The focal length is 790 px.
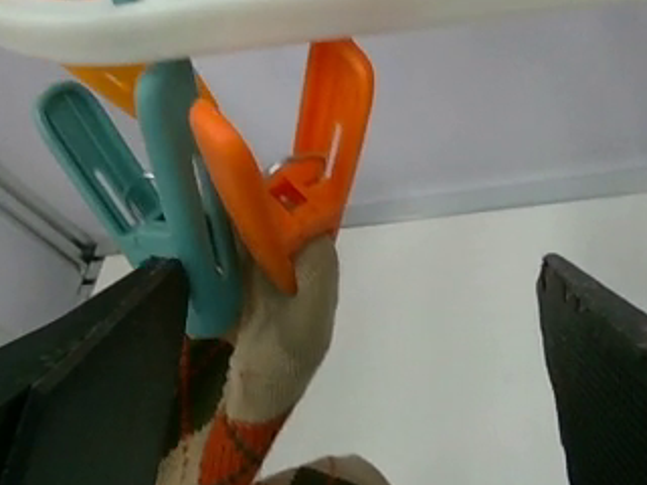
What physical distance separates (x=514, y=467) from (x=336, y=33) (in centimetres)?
48.9

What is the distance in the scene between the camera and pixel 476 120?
632 mm

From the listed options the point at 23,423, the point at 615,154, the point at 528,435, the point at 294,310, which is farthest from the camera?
the point at 615,154

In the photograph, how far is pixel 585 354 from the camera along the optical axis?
0.120 meters

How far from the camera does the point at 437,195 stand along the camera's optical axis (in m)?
0.717

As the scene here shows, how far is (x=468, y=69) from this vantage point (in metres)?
0.585

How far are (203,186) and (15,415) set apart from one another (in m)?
0.072

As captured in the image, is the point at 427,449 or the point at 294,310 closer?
the point at 294,310

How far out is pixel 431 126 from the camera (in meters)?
0.648

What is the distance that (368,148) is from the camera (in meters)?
0.688

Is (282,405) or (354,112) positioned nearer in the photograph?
(354,112)

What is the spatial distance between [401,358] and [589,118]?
0.794 ft

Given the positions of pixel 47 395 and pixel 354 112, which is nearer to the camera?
pixel 47 395

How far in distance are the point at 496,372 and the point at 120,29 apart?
0.514 metres

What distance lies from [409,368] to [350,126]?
1.664ft

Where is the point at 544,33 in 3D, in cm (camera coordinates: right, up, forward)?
(15.7, 14.8, 54.3)

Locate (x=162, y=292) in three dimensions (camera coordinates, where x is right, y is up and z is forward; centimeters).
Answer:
(-2.7, -0.8, 13.6)

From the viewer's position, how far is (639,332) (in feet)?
0.338

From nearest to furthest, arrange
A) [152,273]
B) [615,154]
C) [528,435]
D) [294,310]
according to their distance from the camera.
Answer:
1. [152,273]
2. [294,310]
3. [528,435]
4. [615,154]

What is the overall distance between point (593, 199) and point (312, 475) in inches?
16.08

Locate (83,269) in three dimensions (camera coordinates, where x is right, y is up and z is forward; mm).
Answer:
(-273, -30, 916)

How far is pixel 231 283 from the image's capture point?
162mm

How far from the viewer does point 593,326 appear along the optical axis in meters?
0.116
